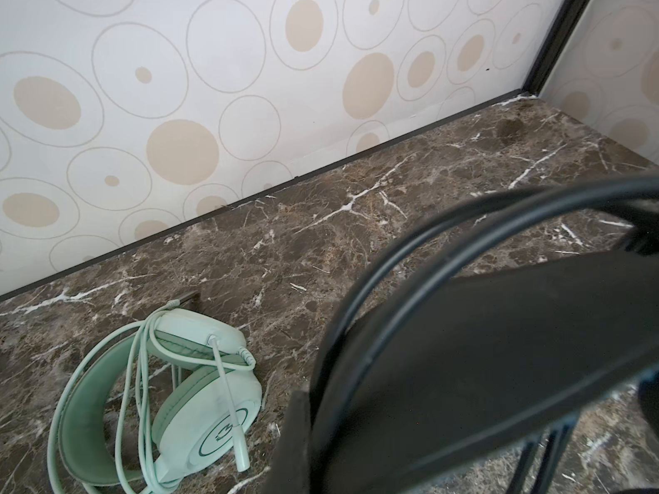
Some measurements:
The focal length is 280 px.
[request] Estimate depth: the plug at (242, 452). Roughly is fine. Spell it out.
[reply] Eight inches.
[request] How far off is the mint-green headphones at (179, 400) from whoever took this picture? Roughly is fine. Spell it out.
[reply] Nine inches.
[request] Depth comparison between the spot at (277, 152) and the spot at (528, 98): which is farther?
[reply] The spot at (528, 98).
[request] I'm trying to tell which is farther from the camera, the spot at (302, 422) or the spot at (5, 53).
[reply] The spot at (5, 53).
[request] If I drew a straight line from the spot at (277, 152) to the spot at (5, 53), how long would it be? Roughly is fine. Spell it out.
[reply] Thirteen inches.
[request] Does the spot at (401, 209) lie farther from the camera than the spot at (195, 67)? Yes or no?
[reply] Yes.
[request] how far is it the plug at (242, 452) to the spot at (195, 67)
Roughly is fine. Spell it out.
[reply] Sixteen inches.
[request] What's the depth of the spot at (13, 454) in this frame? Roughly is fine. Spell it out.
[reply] Twelve inches.
